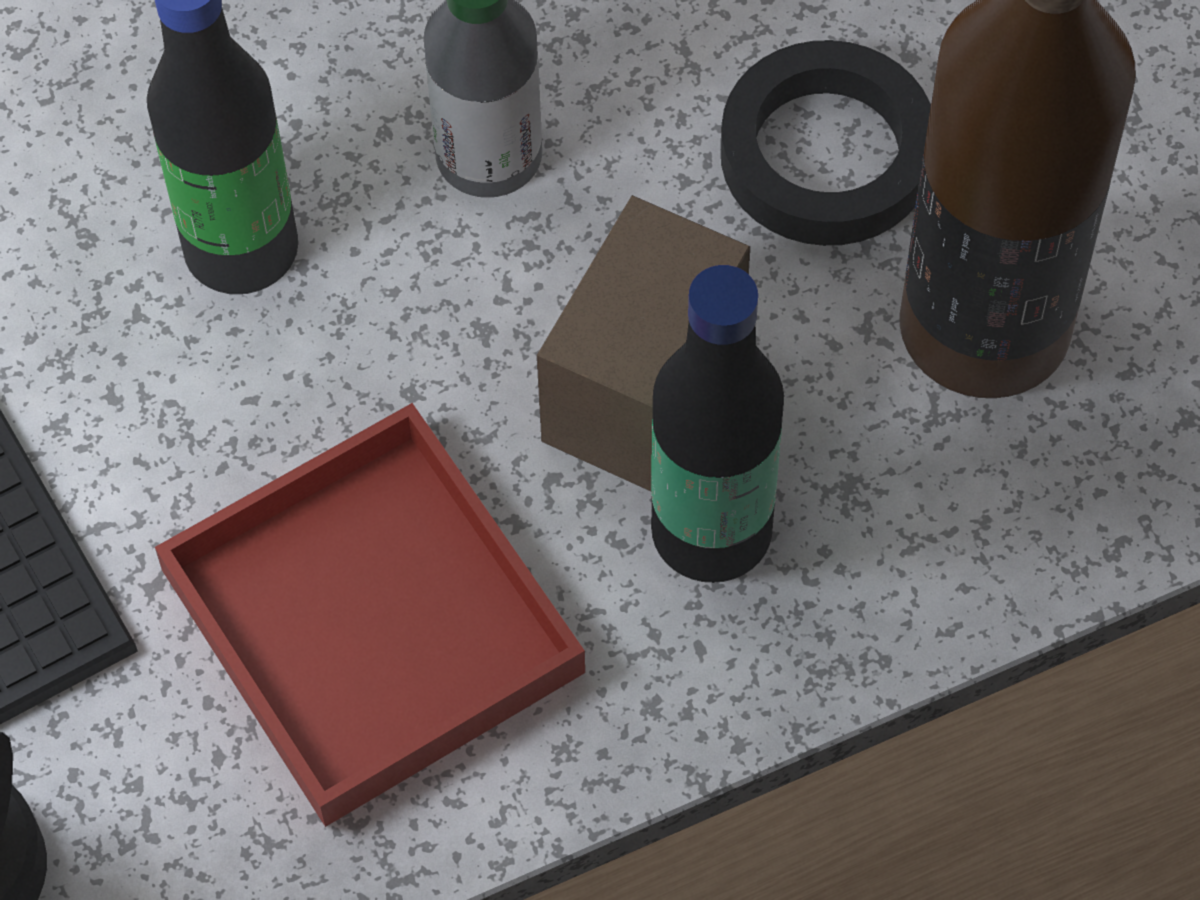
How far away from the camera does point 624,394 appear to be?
1.514 m

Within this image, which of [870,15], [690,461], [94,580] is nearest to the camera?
[690,461]

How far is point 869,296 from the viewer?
1.642 meters

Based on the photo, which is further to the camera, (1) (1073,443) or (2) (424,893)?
(1) (1073,443)

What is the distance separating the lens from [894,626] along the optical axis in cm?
155.8

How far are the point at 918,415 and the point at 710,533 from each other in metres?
0.152

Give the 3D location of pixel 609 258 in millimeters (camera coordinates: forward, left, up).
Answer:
(1547, -5, 92)

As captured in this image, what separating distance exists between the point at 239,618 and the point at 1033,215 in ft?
1.411

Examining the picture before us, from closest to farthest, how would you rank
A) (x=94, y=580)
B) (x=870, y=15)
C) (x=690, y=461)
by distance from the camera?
(x=690, y=461), (x=94, y=580), (x=870, y=15)

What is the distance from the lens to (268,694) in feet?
5.056

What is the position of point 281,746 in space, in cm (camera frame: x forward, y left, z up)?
(150.4, 14.9, -13.9)

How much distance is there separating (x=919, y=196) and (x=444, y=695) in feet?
1.080

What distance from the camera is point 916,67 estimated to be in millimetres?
1705

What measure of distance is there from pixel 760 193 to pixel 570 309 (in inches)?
6.23

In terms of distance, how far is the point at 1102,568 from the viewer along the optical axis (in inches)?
61.84

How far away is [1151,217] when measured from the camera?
1661mm

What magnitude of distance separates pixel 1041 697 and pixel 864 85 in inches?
37.64

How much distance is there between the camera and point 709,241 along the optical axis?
61.05 inches

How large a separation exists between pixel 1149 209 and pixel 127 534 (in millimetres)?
551

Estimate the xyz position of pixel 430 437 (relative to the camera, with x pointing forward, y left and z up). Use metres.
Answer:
(1.576, 0.083, 0.006)

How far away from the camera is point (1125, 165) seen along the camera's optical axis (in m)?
1.676
